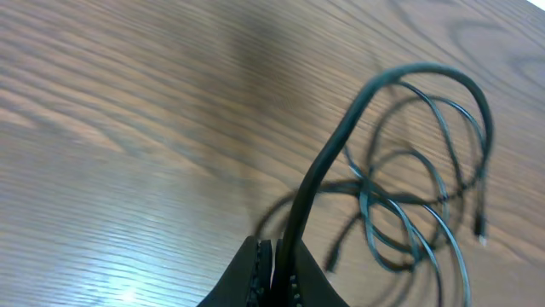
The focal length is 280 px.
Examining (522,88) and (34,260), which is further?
(522,88)

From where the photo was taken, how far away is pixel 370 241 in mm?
266

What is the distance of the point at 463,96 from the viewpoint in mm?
326

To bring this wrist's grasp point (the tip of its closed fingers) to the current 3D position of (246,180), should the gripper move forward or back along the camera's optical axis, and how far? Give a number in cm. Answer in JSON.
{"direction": "forward", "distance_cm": 14.4}

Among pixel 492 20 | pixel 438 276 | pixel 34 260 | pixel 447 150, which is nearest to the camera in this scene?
pixel 34 260

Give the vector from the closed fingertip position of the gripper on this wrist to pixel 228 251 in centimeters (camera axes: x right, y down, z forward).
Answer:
(-3.7, 4.7, 13.3)

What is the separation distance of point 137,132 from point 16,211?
0.10 metres

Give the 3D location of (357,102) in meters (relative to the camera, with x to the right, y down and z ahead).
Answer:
(0.082, -0.051, 0.276)

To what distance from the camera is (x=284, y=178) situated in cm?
24.9

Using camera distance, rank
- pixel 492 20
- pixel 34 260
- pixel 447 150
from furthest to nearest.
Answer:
pixel 492 20 → pixel 447 150 → pixel 34 260

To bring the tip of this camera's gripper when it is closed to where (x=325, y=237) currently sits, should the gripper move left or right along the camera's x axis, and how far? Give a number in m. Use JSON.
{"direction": "right", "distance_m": 0.048}

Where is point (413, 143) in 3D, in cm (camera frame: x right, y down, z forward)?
(14.9, -1.1, 29.6)

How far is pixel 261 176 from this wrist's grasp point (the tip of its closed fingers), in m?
0.15

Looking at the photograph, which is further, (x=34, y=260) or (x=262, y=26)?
(x=262, y=26)

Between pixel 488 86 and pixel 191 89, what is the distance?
35.4 centimetres

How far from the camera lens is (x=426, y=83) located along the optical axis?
0.31 m

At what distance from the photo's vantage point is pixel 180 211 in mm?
221

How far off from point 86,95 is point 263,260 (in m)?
0.21

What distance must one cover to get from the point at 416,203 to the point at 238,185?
18.9 centimetres

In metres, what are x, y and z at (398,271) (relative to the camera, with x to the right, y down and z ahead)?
(0.123, 0.116, 0.272)

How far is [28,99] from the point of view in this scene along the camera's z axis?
0.656 ft

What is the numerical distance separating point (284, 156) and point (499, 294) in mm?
291

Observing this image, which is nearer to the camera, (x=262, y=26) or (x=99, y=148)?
(x=99, y=148)

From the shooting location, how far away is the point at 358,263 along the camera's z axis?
261 millimetres

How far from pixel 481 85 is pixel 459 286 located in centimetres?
23.6

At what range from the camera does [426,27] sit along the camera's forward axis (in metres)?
0.32

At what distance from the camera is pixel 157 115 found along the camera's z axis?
225mm
